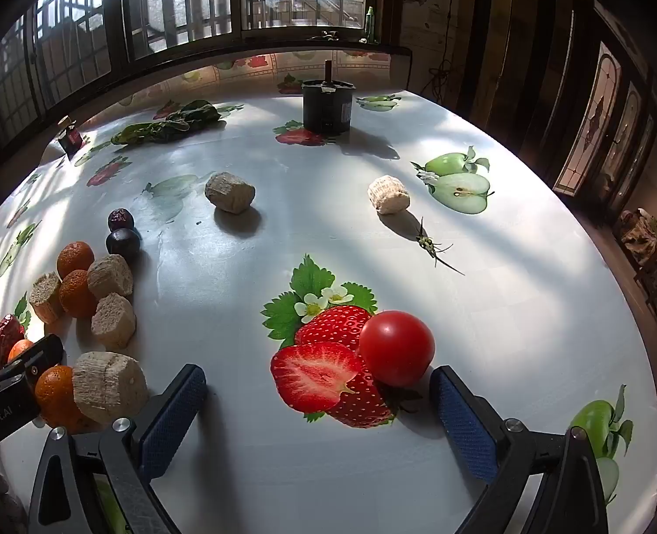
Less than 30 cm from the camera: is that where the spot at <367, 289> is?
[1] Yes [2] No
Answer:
1
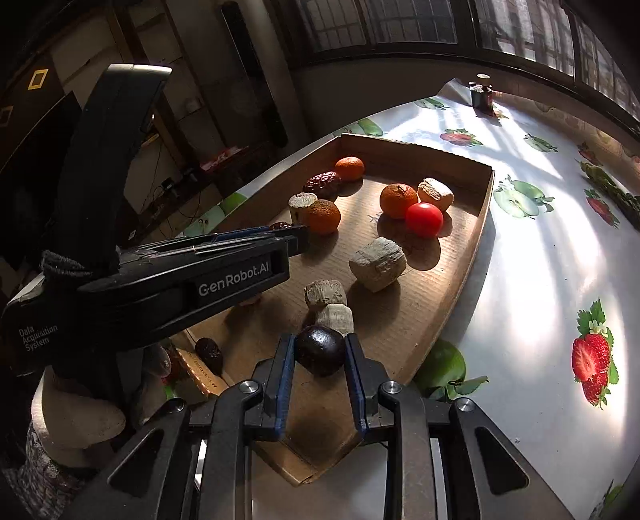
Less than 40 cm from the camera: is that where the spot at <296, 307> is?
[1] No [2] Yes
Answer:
2
